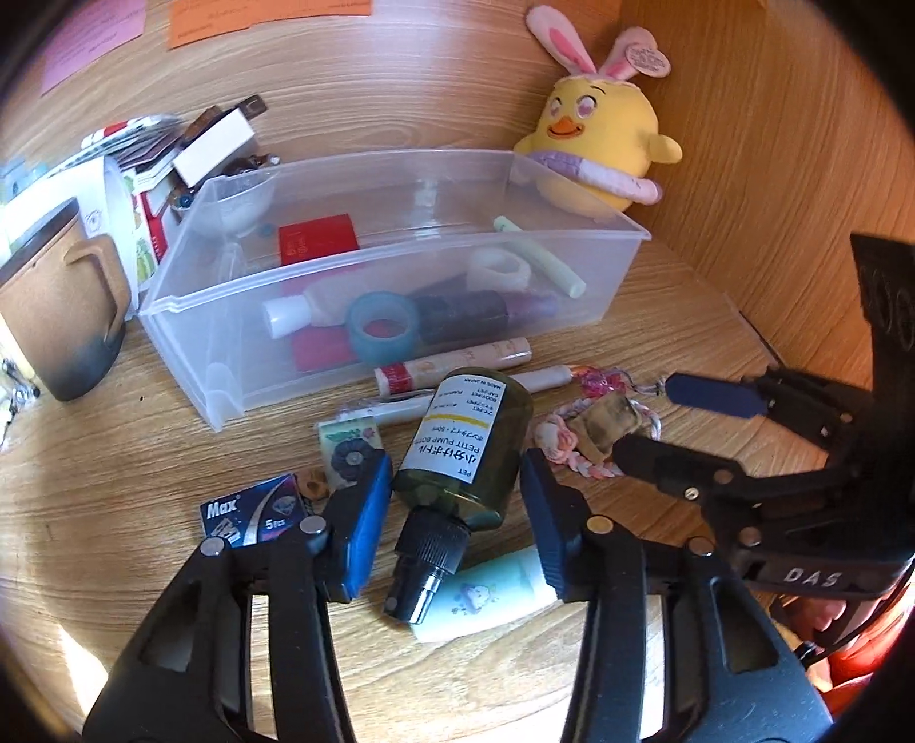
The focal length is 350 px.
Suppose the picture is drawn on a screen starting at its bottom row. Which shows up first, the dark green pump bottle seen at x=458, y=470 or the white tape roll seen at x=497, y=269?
the dark green pump bottle
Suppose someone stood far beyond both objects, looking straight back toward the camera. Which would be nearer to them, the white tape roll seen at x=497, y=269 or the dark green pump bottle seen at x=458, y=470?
the white tape roll
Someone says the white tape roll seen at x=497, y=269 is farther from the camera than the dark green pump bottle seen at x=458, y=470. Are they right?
yes
